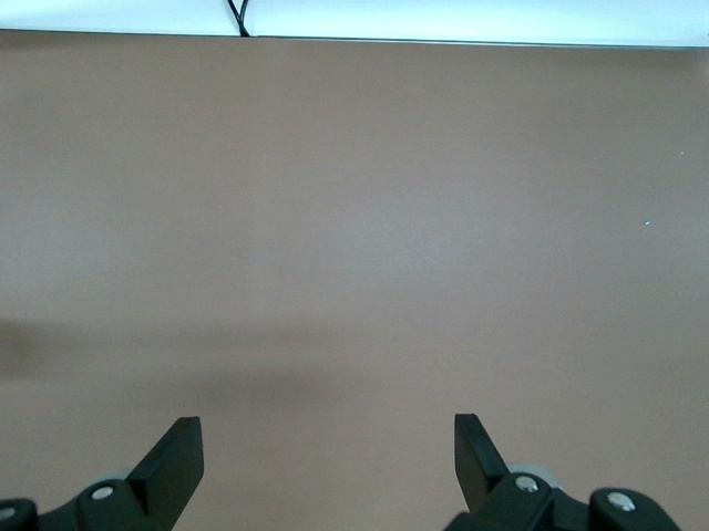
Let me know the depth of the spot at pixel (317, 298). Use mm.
~618 mm
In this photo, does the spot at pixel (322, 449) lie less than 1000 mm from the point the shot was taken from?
yes
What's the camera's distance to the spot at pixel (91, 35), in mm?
~619 mm
